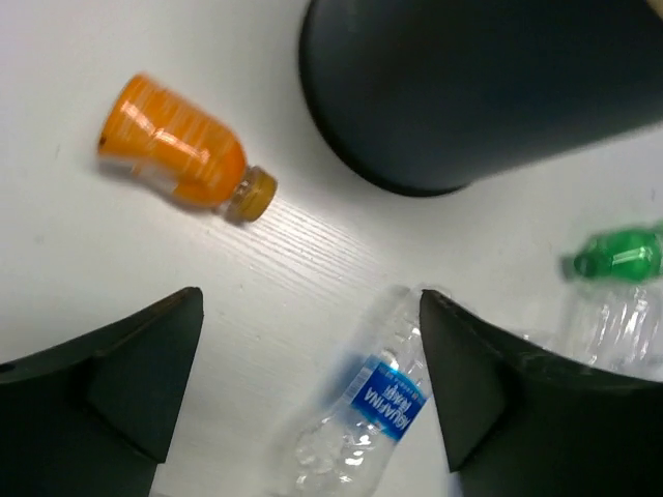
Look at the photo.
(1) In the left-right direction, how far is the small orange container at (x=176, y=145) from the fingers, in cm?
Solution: I'd say 8.9cm left.
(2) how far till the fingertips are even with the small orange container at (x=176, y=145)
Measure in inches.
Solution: Approx. 5.2in.
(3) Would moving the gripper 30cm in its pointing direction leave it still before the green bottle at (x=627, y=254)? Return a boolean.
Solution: false
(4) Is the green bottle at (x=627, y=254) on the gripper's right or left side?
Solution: Confirmed: right.
